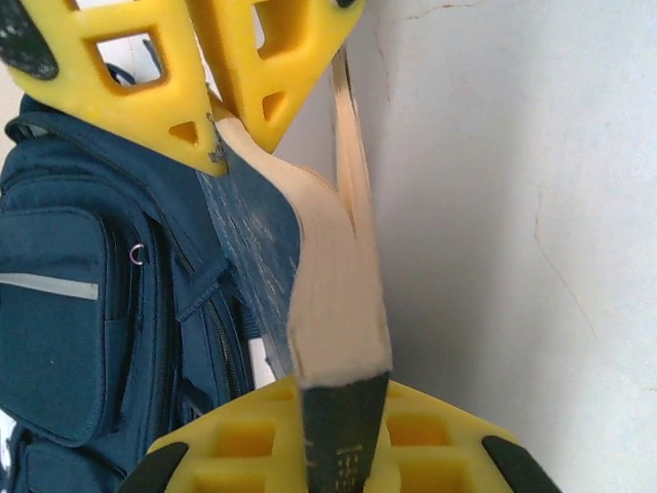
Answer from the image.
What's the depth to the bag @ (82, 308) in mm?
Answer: About 258 millimetres
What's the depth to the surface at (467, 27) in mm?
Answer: About 162 millimetres
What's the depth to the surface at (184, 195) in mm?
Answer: About 251 millimetres
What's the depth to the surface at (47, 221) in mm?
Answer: About 285 millimetres
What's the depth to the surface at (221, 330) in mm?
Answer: About 251 millimetres
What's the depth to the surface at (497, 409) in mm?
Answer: About 165 millimetres
